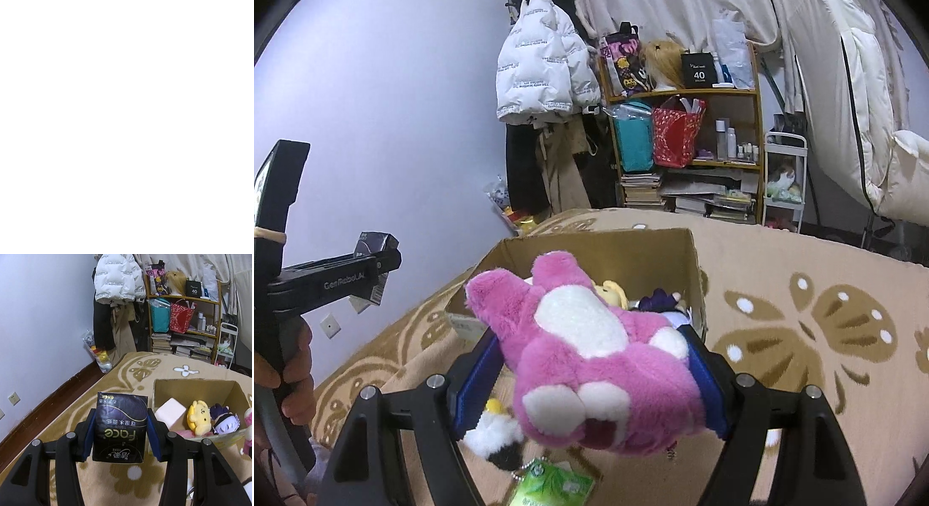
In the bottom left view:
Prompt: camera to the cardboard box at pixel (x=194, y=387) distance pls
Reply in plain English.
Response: The depth is 267 millimetres.

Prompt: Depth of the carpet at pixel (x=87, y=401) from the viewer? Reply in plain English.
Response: Depth: 405 millimetres.

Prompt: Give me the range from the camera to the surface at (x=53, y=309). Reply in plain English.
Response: It's roughly 775 millimetres from the lens.

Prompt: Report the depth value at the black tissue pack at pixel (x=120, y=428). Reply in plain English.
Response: About 95 millimetres from the camera.

